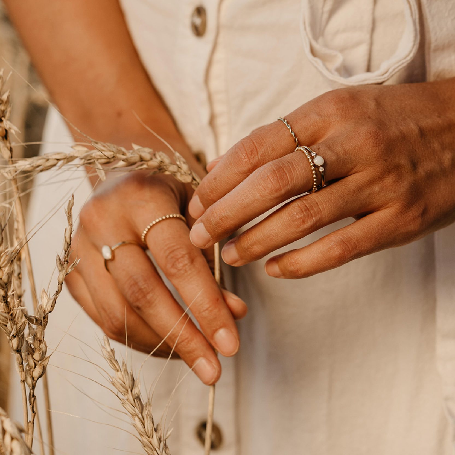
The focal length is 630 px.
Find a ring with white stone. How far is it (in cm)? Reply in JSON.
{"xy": [318, 165], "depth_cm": 24.3}
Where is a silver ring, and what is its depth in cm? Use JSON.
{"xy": [157, 222], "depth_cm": 28.6}
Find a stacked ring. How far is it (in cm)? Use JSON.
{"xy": [311, 163], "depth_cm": 24.3}
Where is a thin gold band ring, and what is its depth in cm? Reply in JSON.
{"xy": [111, 250], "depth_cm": 29.0}
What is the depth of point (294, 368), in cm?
34.3
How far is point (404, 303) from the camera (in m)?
0.333
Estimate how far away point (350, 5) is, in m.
0.294
